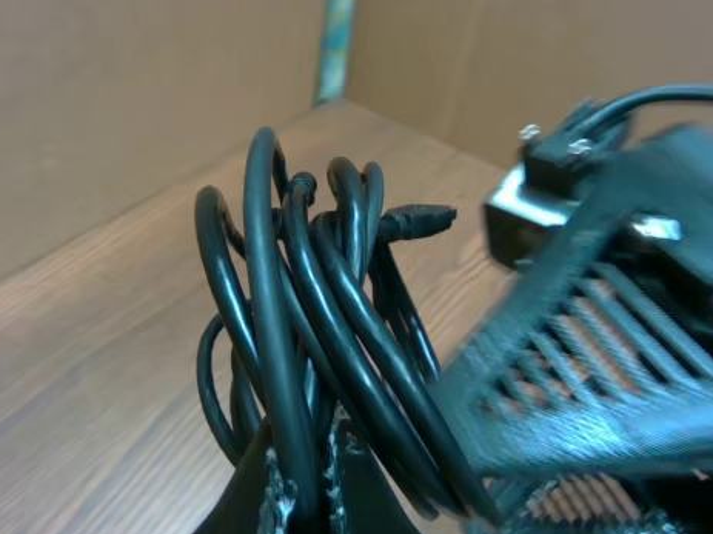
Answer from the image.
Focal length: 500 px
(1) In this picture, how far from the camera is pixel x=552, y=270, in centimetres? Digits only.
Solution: 10.6
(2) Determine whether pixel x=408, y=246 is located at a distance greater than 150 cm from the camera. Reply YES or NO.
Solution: NO.
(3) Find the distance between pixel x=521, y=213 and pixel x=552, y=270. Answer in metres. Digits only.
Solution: 0.075
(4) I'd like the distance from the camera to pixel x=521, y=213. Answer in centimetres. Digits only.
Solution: 17.7
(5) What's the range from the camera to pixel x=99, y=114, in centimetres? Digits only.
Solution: 53.6
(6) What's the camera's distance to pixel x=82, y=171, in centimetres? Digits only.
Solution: 55.3
